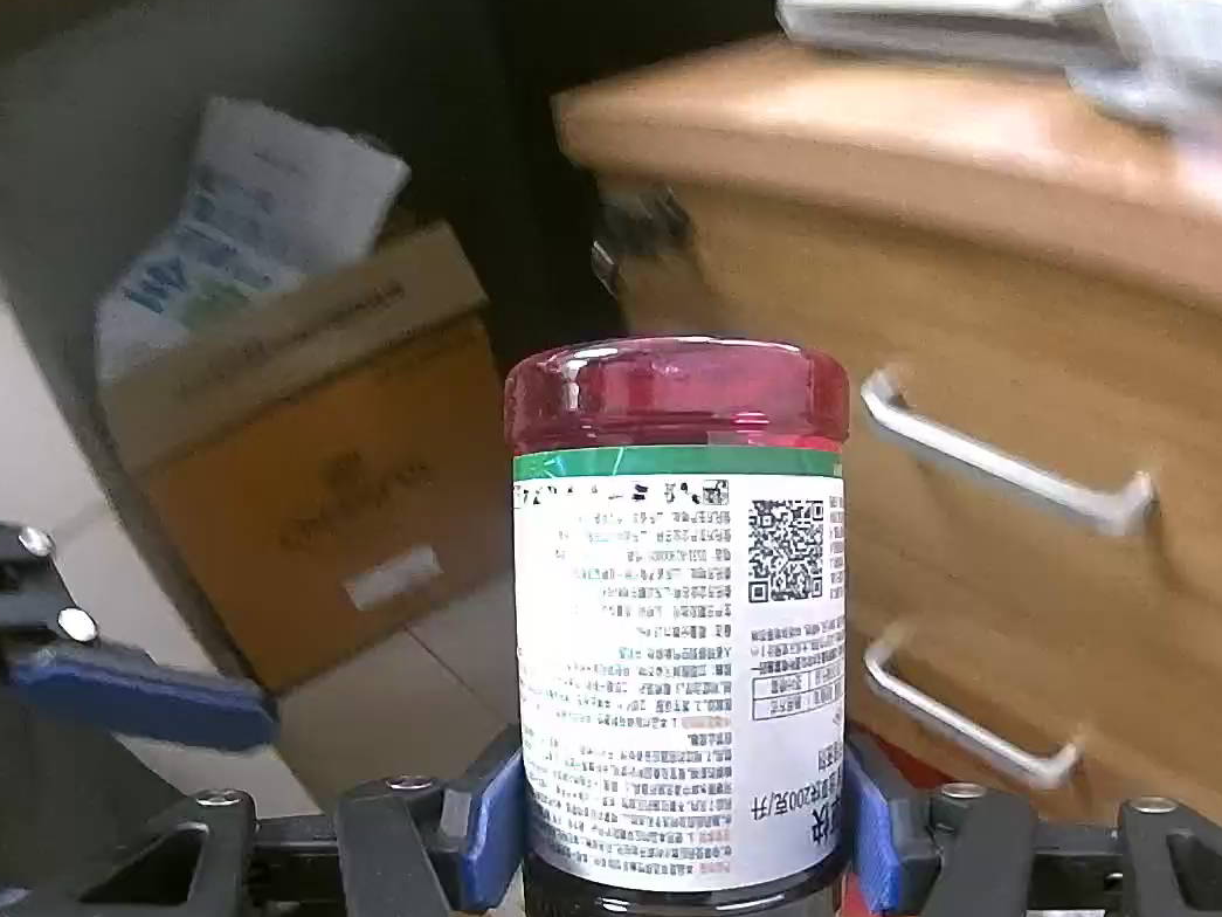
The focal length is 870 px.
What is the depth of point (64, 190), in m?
0.669
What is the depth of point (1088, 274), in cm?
20.7
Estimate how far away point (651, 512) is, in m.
0.094
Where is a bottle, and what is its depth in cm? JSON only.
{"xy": [682, 533], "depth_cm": 9.4}
